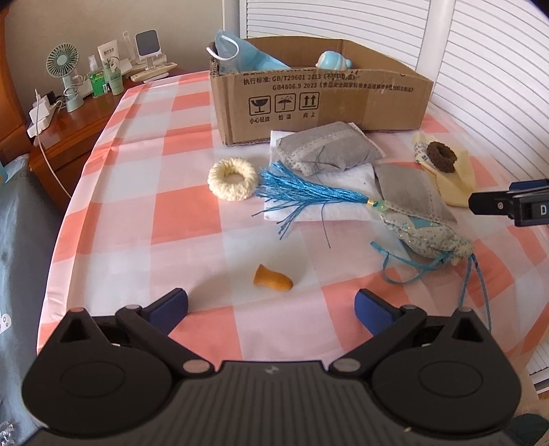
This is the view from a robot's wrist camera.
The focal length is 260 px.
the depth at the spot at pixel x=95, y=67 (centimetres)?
About 47.3 centimetres.
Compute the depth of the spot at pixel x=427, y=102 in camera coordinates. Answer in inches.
About 9.7 inches.
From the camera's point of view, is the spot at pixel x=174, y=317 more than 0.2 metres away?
No.
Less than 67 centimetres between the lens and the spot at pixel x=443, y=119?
Yes.
